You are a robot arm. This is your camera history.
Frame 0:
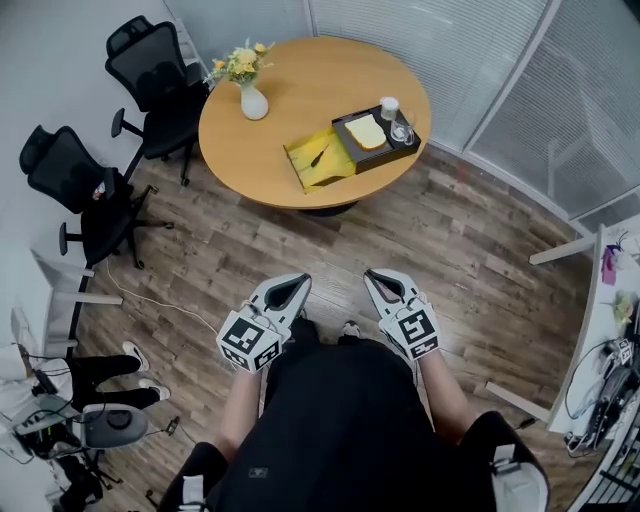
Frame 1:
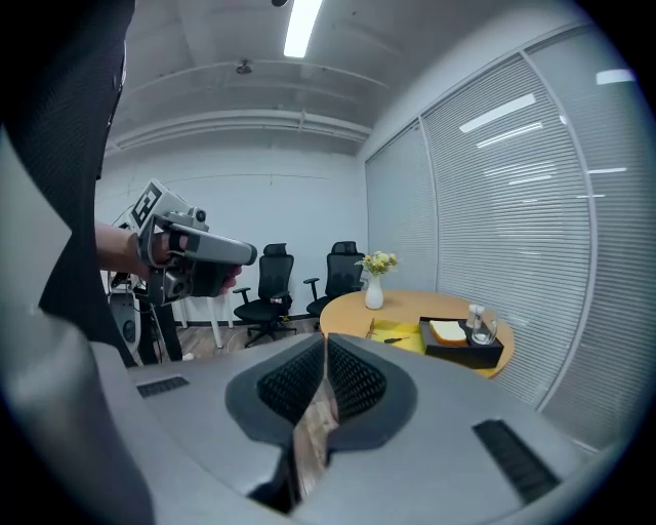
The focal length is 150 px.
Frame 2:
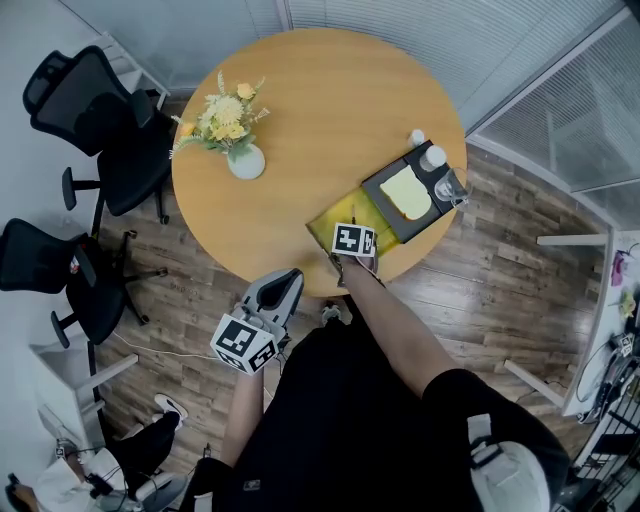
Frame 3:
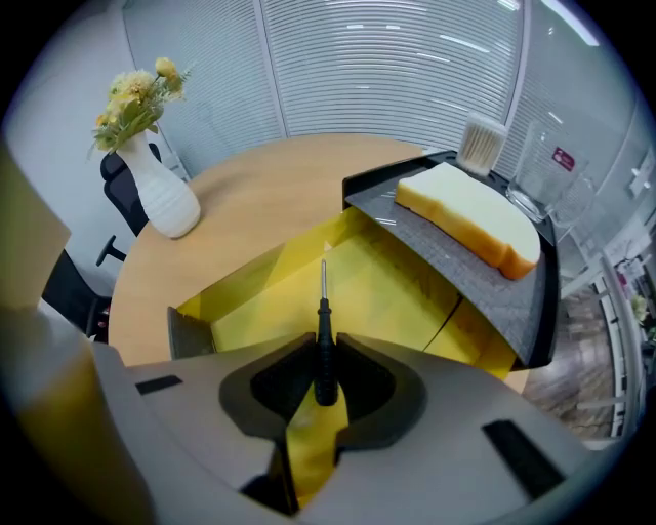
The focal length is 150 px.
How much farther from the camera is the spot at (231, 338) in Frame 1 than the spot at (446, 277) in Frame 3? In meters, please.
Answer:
1.51 m
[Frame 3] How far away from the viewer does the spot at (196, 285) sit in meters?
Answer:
0.17 m
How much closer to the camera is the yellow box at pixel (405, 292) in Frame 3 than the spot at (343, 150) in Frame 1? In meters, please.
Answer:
2.08 m
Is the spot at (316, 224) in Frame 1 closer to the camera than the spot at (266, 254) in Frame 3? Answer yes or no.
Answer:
no
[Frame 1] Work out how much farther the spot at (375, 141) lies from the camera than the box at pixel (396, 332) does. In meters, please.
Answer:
1.19 m
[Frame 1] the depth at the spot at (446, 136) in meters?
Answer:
0.87 m
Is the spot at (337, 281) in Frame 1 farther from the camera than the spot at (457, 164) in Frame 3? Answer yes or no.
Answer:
yes
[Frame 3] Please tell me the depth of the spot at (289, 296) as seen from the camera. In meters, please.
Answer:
0.15 m
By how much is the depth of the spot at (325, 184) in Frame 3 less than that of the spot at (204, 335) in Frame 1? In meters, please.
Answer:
1.33 m
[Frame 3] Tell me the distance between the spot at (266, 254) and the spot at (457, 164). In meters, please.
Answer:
0.27 m
